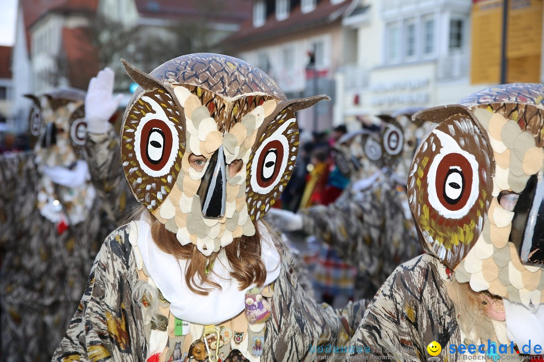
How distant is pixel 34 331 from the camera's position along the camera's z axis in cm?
376

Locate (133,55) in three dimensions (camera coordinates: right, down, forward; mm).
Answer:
(-5258, -4779, 22750)

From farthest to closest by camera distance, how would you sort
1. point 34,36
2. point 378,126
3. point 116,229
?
point 34,36, point 378,126, point 116,229

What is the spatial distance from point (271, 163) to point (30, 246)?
243 centimetres

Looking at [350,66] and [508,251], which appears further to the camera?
[350,66]

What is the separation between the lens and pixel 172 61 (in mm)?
1902

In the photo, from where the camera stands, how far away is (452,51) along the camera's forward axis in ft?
55.7

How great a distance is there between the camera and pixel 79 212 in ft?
12.5

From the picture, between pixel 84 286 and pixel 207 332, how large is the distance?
213 cm

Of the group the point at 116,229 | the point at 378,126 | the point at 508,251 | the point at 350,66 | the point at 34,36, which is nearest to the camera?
the point at 508,251

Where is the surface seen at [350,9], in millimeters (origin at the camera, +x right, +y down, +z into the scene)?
(2619, -5715, 19875)

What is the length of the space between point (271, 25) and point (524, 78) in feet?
57.5

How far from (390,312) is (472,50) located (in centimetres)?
757

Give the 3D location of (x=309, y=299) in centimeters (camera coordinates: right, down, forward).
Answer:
(14, 43, 218)

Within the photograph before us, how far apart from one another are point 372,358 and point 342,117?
19082 mm

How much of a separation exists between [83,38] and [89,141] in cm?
2408

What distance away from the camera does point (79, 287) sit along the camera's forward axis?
3.78 metres

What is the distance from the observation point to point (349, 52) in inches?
825

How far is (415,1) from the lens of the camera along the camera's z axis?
17.7 metres

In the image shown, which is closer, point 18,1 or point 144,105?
point 144,105

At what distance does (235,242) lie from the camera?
1970mm

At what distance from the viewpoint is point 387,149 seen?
4.37m

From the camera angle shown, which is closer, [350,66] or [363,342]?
[363,342]
